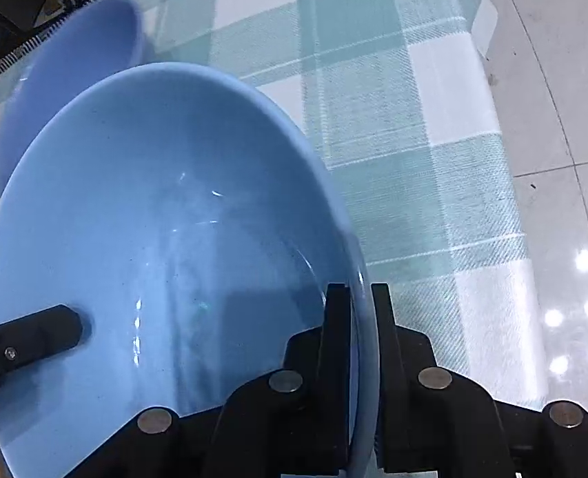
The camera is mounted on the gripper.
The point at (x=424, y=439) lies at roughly 6.9 centimeters from the camera.
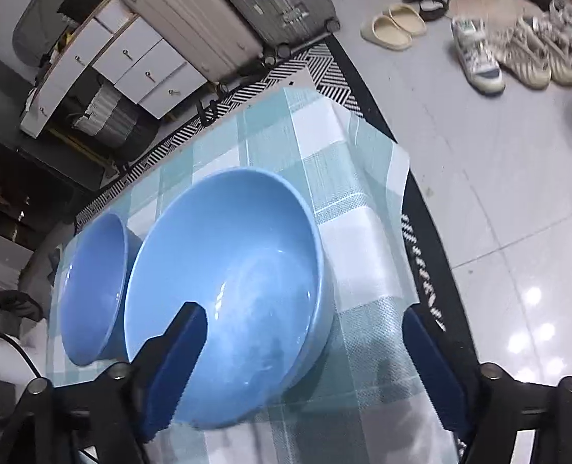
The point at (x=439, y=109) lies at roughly 74.3 centimeters from the camera.
